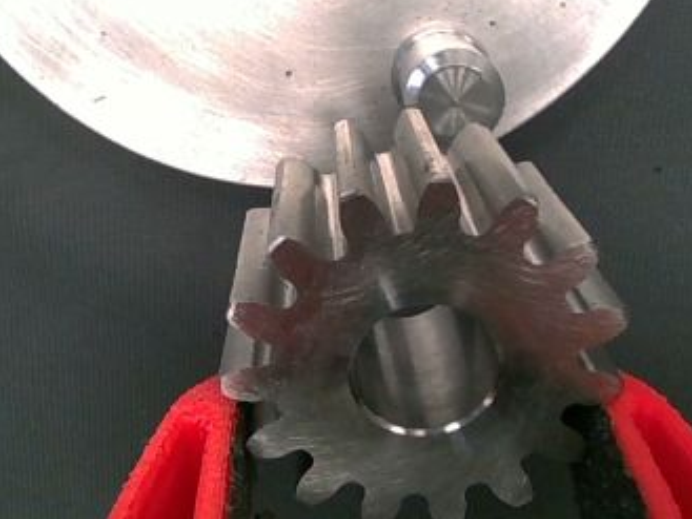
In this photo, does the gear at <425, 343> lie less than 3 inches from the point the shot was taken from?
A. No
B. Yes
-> A.
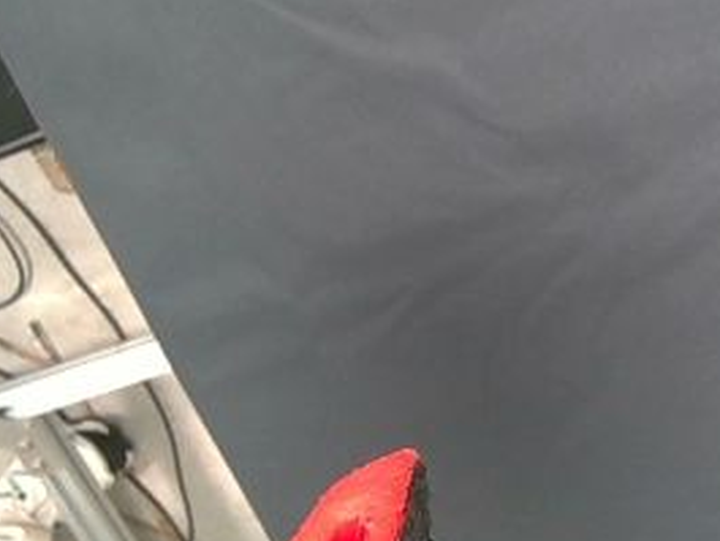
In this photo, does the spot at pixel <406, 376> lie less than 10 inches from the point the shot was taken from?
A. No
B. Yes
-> A.
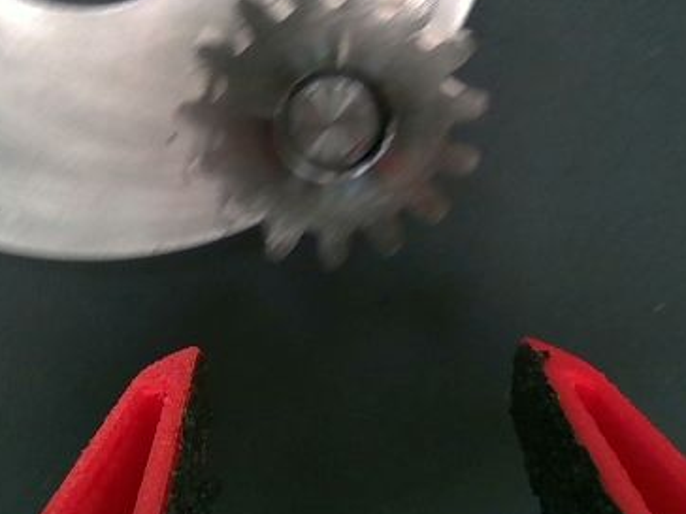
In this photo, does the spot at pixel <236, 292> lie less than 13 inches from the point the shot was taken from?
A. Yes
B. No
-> A.
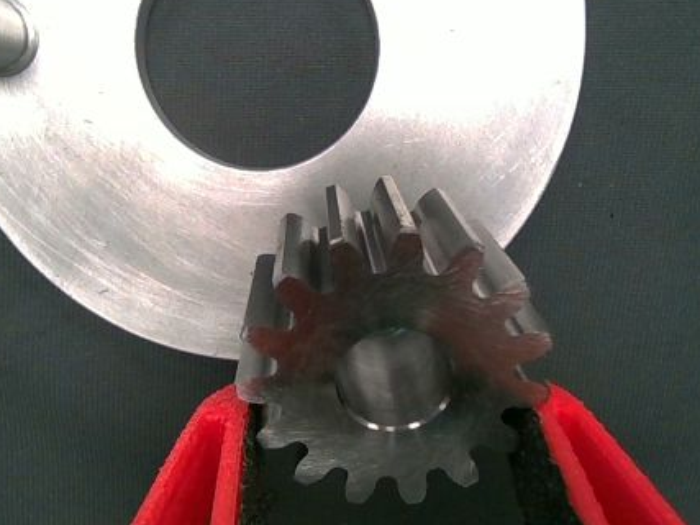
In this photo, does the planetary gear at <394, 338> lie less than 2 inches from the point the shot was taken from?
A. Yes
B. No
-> B.
